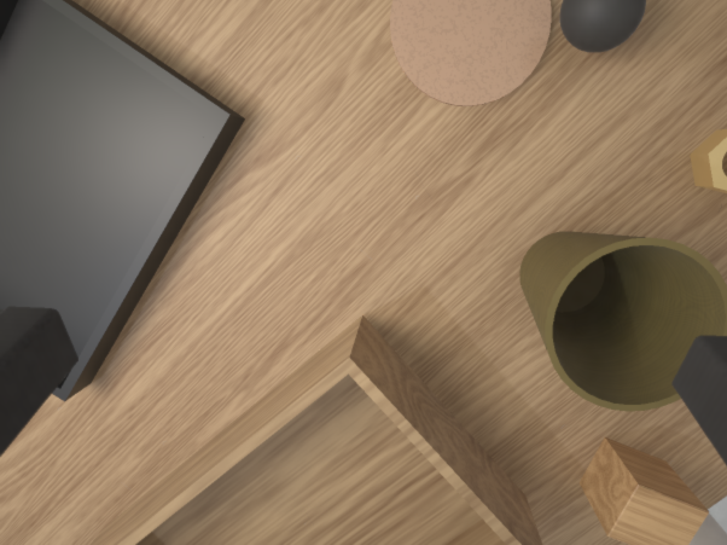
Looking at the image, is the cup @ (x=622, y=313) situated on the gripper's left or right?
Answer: right
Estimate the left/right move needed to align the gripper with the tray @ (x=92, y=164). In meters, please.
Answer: left: 0.18 m
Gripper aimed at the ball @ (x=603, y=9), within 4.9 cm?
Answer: no
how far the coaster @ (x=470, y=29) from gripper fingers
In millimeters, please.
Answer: 228 mm
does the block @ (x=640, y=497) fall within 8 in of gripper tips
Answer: no
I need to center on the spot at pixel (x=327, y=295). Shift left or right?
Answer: left
